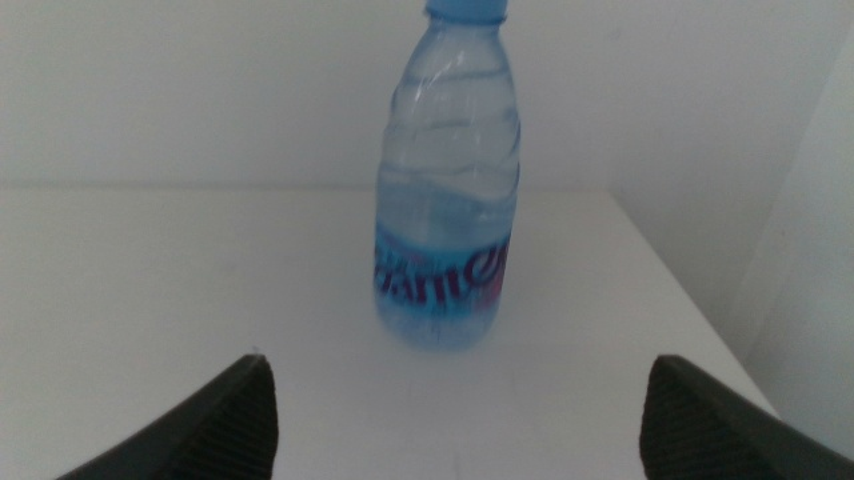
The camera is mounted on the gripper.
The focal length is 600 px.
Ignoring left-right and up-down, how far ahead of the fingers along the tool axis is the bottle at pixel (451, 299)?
5.7 inches.
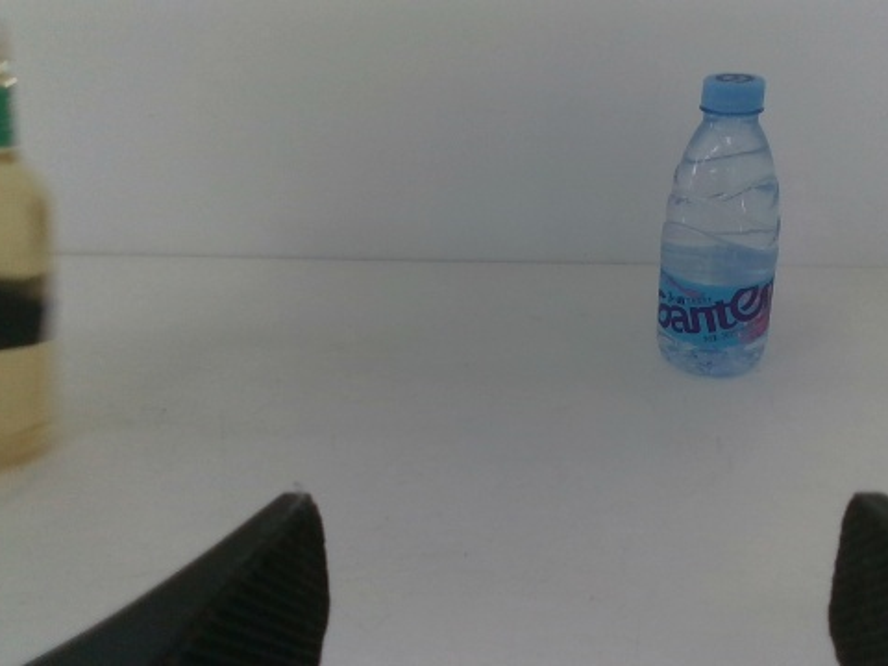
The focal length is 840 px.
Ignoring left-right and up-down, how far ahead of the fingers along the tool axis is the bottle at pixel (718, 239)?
13.2 inches.
